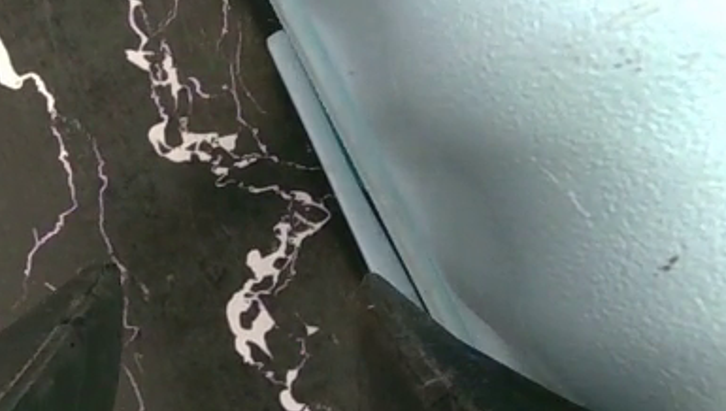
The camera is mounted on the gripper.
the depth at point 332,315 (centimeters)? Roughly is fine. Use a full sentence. The depth of point 332,315 is 30 centimeters.
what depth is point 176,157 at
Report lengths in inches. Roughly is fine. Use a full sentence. Point 176,157 appears at a camera distance of 11 inches.
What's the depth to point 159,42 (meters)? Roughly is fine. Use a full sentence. Seen from the camera, point 159,42 lies at a depth of 0.28 meters.
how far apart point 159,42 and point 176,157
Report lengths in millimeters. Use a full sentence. Going straight from point 159,42 to point 176,157 covers 41 millimeters.
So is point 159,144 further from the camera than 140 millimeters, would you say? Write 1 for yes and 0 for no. 1
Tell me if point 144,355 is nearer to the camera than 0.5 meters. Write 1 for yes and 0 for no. 1
